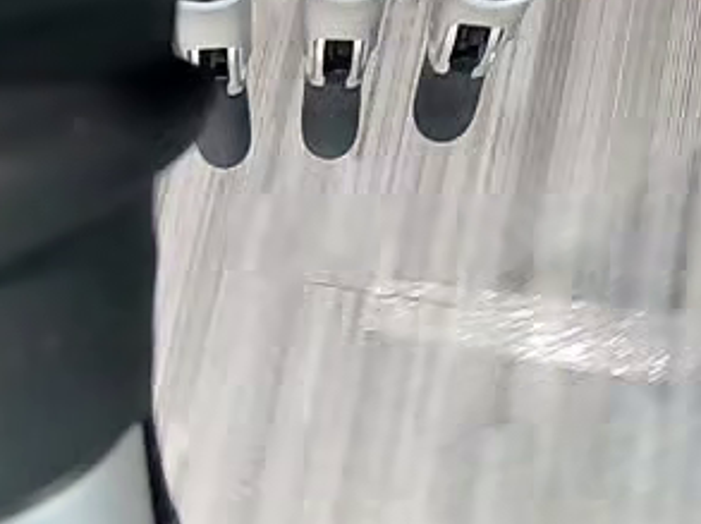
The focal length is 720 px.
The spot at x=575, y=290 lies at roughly 0.610 meters from the camera.
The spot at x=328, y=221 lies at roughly 0.753 meters from the camera.
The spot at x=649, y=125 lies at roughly 0.601 meters from the camera.
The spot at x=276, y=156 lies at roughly 0.807 meters from the camera.
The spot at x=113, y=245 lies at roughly 0.061 meters from the camera.
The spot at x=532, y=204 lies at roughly 0.641 meters from the camera.
